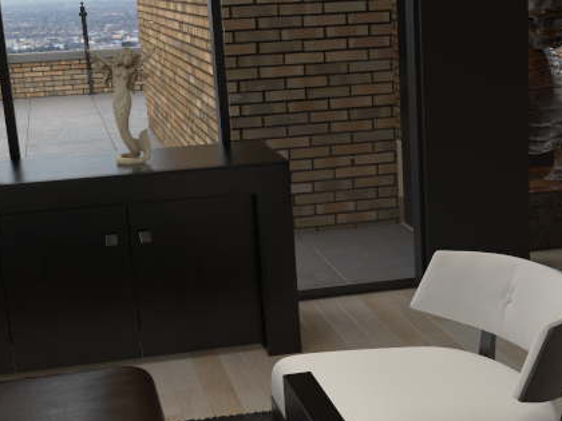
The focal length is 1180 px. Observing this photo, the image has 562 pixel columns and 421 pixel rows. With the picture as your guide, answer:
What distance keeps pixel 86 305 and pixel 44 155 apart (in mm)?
844

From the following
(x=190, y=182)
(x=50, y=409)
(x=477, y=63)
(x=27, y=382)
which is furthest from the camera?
(x=477, y=63)

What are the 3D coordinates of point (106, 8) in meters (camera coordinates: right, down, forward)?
(-0.69, -0.80, 4.93)

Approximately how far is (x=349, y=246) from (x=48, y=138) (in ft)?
4.49

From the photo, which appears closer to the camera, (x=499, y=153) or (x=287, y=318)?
(x=287, y=318)

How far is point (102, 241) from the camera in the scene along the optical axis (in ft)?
14.3

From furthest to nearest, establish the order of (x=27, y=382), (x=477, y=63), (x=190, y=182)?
(x=477, y=63), (x=190, y=182), (x=27, y=382)

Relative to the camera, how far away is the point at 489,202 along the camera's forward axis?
17.3 feet

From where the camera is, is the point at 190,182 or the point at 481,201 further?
the point at 481,201

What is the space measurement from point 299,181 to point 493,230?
2.99 feet

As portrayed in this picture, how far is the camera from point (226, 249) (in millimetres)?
4466

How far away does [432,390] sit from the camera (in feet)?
8.84

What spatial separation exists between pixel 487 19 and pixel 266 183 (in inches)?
55.5

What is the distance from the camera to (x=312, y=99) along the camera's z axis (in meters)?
5.14

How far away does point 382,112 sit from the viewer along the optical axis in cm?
521

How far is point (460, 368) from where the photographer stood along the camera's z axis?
2.86 m

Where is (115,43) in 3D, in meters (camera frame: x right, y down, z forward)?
(-0.66, -0.67, 4.95)

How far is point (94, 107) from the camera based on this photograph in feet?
16.4

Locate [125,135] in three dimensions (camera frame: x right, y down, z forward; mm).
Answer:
(-571, -271, 4479)

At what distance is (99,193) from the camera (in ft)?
14.0

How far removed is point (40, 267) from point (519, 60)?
226 cm

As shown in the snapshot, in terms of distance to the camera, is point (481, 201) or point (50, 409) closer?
point (50, 409)

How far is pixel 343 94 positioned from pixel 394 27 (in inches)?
14.1
